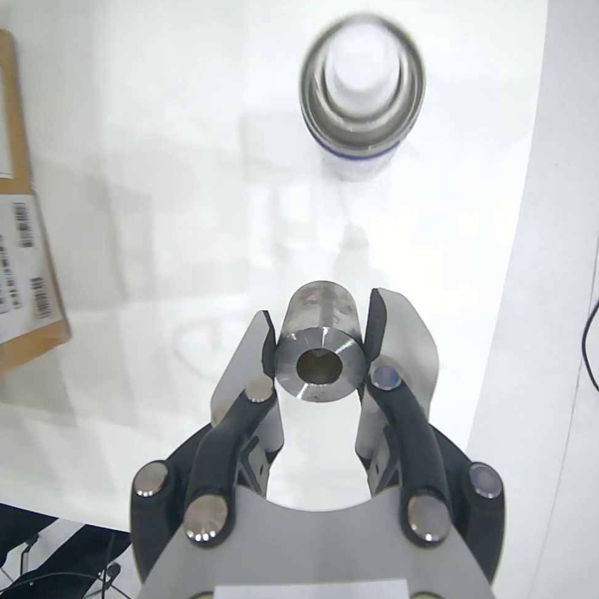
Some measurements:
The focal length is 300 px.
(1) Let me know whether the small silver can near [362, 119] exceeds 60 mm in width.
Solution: No.
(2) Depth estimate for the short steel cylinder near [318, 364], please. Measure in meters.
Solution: 0.112 m, roughly.
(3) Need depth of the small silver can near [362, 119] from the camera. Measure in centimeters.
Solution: Somewhere near 9.9 cm.
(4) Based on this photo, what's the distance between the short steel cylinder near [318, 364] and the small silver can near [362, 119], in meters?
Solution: Somewhere around 0.088 m.
